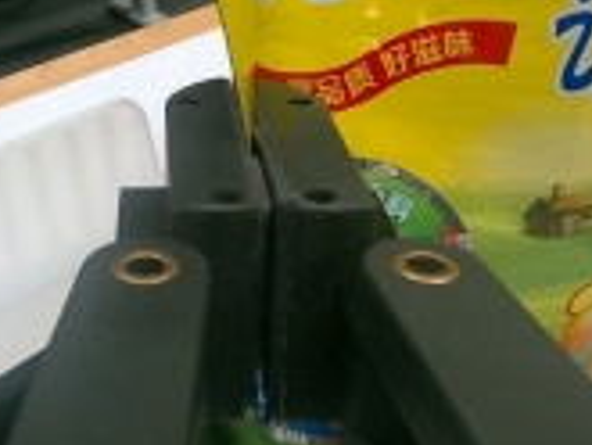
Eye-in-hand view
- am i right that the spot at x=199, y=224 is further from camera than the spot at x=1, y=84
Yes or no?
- No.
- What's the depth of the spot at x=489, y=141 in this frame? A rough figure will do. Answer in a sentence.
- The camera sees the spot at x=489, y=141 at a depth of 0.12 meters.
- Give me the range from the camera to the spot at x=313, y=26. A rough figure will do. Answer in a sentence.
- The camera's distance to the spot at x=313, y=26 comes out to 0.10 meters.
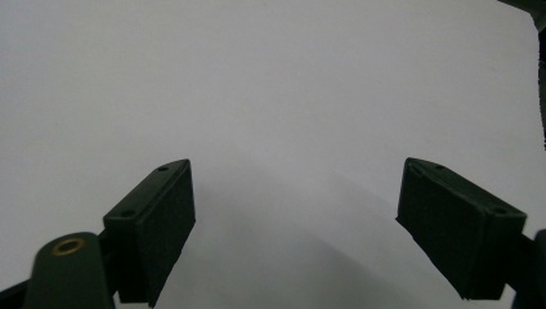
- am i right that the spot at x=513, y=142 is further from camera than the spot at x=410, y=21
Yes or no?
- No.
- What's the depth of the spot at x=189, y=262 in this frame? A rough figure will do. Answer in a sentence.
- The camera sees the spot at x=189, y=262 at a depth of 0.11 meters.
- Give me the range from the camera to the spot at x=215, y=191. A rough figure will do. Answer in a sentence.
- The camera's distance to the spot at x=215, y=191 comes out to 0.13 meters.
